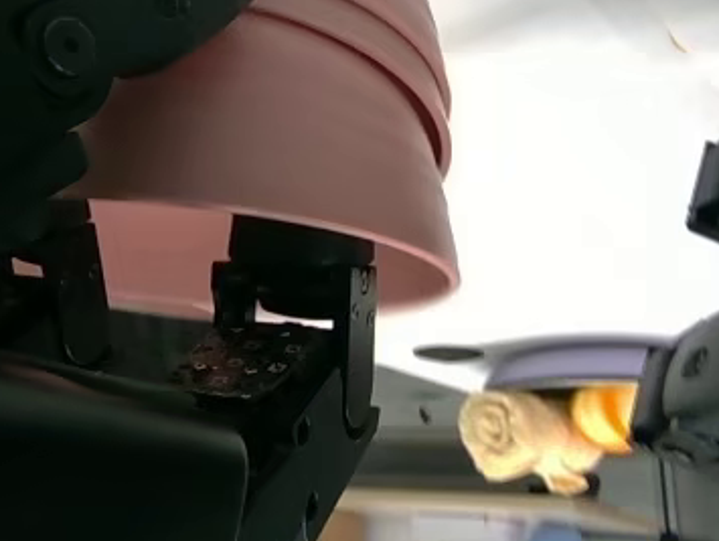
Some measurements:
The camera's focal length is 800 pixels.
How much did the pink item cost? The photo can't tell us what it cost.
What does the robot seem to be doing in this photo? Handling stacked bowls
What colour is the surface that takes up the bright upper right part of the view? White
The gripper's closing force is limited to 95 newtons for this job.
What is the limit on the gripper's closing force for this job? 95 newtons
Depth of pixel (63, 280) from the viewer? 12.0cm
